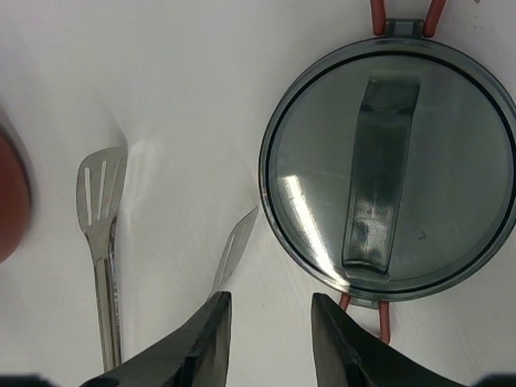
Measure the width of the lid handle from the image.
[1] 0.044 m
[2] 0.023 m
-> [2]
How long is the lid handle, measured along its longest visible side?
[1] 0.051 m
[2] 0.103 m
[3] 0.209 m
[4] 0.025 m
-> [2]
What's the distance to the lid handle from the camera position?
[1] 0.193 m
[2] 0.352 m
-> [1]
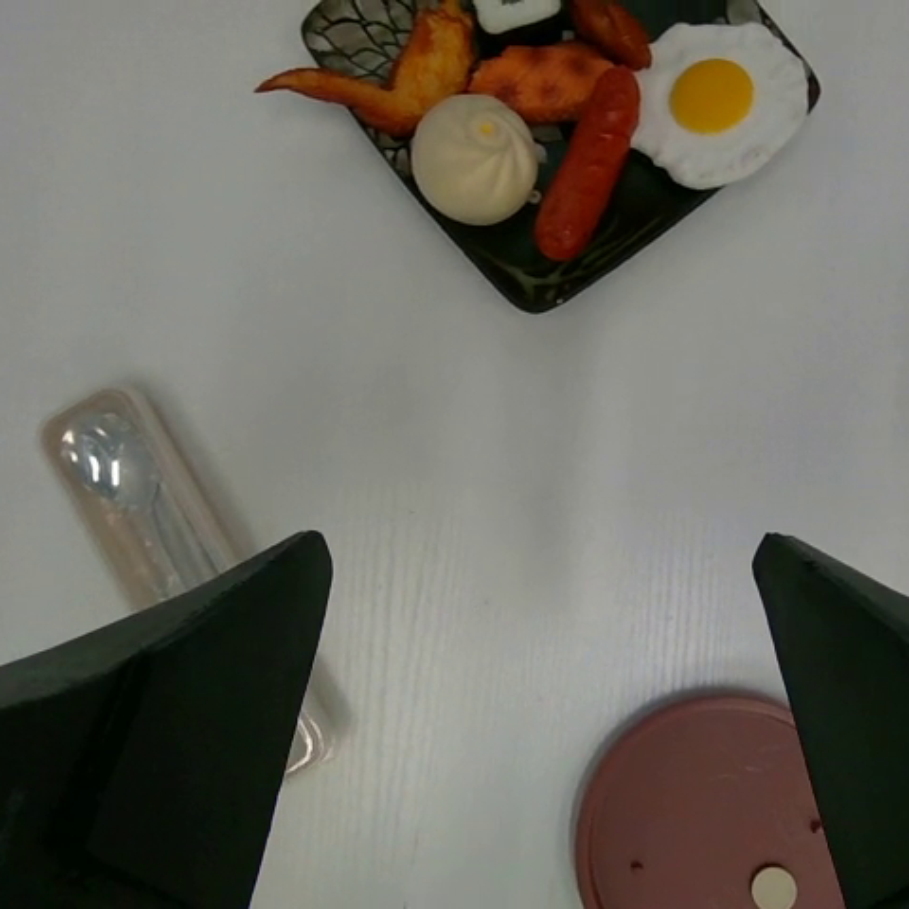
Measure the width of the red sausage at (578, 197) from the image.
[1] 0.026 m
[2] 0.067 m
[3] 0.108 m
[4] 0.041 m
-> [1]
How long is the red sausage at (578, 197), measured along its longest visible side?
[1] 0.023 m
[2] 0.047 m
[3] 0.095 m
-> [3]
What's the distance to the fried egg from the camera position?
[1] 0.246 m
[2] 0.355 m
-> [2]
